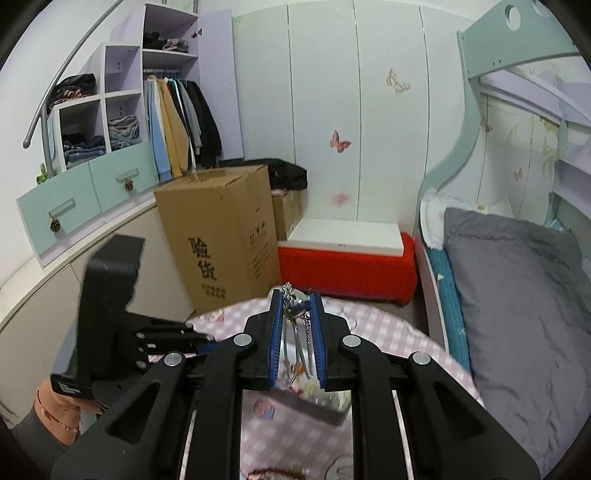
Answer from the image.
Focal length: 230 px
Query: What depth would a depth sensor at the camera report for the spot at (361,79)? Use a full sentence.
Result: The spot at (361,79) has a depth from the camera of 38.7 in.
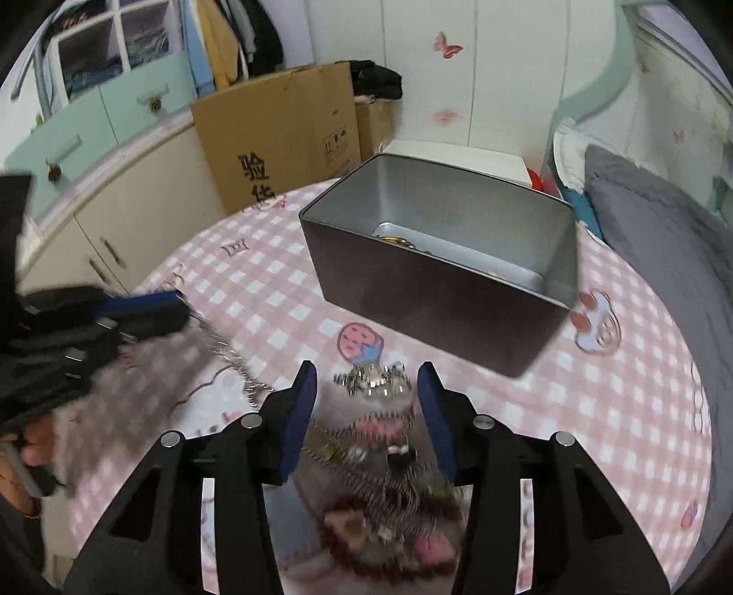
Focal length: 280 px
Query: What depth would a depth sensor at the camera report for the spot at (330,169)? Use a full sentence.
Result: The spot at (330,169) has a depth from the camera of 30.4 in.
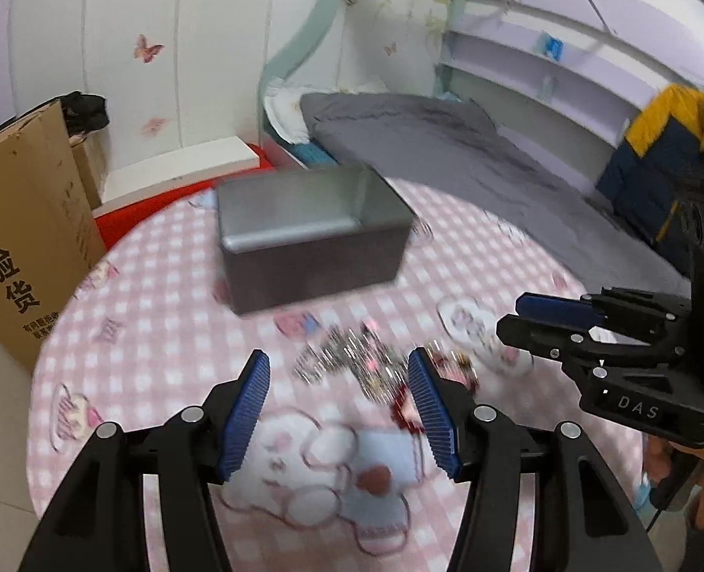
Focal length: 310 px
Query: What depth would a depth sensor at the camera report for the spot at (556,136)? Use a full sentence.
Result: The spot at (556,136) has a depth from the camera of 46.4 in.
